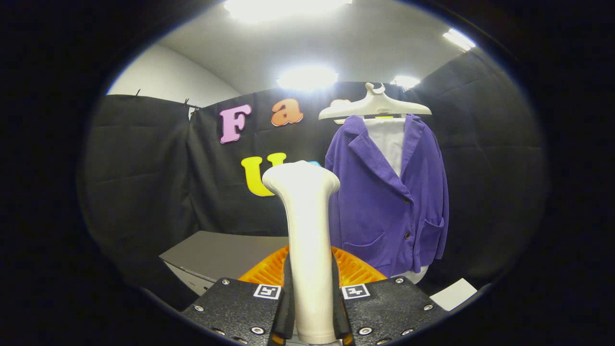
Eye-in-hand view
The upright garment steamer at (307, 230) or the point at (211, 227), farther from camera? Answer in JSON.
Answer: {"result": "point at (211, 227)"}
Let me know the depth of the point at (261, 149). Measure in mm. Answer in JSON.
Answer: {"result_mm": 975}
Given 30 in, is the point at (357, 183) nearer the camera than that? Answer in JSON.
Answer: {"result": true}
